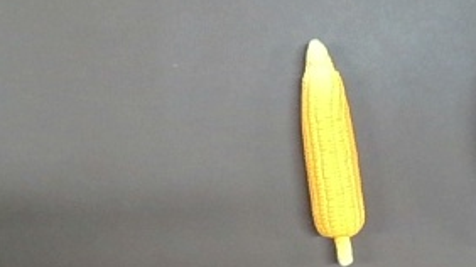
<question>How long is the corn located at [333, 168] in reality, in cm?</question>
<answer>approximately 21.1 cm</answer>
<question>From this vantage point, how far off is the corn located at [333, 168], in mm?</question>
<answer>approximately 595 mm</answer>
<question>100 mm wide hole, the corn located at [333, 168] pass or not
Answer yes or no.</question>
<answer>yes</answer>
